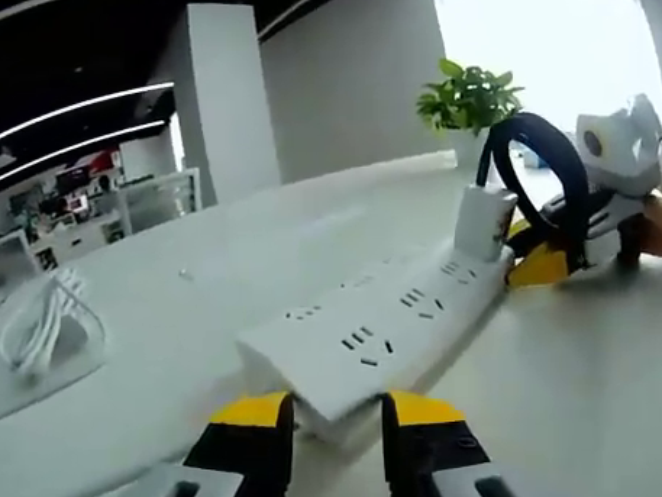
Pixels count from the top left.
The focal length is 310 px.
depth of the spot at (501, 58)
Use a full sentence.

The spot at (501, 58) lies at roughly 1.73 m from the camera.

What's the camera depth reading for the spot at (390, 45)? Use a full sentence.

From the lens, the spot at (390, 45) is about 2.27 m away.

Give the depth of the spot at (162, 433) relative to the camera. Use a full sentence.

In camera coordinates, the spot at (162, 433) has a depth of 0.13 m.

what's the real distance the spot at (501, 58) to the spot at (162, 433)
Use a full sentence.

As the crow flies, the spot at (501, 58) to the spot at (162, 433) is 2.63 m.

